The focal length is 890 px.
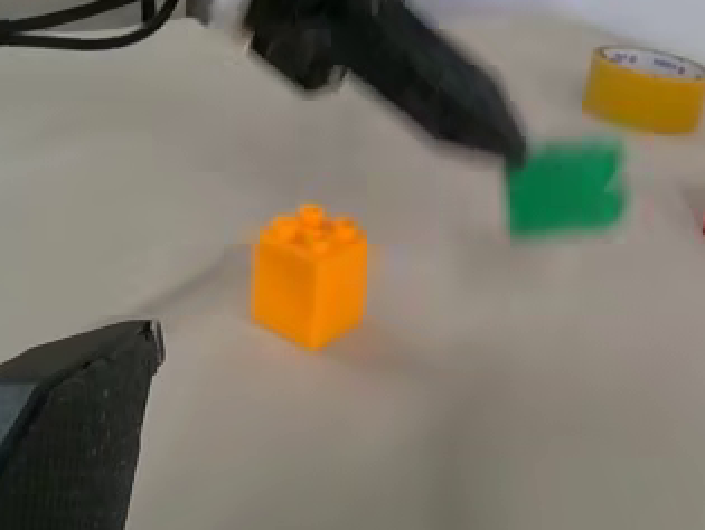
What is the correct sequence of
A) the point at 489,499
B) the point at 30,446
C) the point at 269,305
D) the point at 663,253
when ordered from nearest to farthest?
the point at 30,446, the point at 489,499, the point at 269,305, the point at 663,253

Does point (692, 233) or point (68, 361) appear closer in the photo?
point (68, 361)

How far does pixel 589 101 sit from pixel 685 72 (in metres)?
0.071

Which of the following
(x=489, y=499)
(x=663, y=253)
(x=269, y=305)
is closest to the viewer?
(x=489, y=499)

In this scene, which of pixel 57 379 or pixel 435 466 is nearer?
pixel 57 379

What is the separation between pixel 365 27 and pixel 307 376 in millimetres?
116

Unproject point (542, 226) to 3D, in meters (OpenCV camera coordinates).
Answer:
(0.067, -0.014, 0.310)

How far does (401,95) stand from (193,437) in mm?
126

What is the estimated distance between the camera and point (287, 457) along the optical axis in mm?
267

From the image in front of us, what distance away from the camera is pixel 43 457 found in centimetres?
7.3

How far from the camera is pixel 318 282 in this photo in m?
0.306

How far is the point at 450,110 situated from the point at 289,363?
0.102 metres

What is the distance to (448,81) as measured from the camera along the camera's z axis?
28.3 centimetres

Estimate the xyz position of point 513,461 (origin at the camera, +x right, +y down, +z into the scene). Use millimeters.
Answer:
(50, 61, 272)

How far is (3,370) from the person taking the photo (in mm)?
82

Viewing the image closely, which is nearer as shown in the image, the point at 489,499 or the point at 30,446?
the point at 30,446

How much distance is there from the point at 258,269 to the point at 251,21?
85 mm

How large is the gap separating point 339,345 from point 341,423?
4.4cm

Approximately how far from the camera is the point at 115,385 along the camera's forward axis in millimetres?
90

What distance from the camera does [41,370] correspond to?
3.16 inches

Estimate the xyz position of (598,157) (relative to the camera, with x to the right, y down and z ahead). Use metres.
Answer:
(0.083, -0.036, 0.293)

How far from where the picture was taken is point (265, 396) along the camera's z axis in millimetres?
292

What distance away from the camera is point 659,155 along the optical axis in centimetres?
56.4
